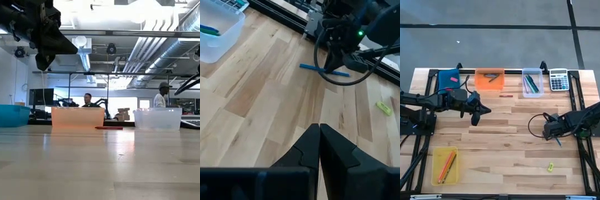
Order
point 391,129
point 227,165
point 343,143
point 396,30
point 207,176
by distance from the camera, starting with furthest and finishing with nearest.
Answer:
point 391,129 > point 396,30 > point 227,165 > point 343,143 > point 207,176

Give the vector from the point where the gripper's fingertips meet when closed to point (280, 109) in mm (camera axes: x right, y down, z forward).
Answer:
(-49, -2, 233)

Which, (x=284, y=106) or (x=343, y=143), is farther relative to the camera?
(x=284, y=106)

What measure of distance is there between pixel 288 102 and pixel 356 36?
20.1 centimetres

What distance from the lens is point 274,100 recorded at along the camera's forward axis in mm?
350

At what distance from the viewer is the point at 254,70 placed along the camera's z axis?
0.381 metres

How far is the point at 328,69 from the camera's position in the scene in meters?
0.457

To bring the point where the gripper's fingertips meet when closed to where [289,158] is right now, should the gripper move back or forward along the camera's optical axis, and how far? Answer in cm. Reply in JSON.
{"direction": "back", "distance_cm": 4.5}

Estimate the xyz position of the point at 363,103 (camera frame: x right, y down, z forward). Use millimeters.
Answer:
(167, 9, 467)

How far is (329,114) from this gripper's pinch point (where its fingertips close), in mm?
283

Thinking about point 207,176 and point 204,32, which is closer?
point 207,176

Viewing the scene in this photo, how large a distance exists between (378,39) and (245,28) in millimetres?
323

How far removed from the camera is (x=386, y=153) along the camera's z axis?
0.383m

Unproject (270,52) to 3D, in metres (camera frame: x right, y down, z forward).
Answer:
(-0.072, -0.115, 0.443)

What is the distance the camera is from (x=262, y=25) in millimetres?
509

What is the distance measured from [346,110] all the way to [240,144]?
25.2cm

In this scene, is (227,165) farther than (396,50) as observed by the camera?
No

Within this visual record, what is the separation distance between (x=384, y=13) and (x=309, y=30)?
0.280 m

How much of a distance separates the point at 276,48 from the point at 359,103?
25.6cm

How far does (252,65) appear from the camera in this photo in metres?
0.389

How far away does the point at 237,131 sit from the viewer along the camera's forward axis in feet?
0.914

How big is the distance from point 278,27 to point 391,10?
1.066 ft

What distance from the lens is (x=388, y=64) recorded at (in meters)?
0.661

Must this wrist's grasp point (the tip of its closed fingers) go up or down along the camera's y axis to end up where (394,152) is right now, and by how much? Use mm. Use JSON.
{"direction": "down", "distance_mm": 98}

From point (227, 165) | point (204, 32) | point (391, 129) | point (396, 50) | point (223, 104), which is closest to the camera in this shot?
point (227, 165)

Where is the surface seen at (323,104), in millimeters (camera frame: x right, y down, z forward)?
(52, 11, 400)

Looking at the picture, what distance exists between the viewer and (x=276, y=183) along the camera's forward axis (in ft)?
0.113
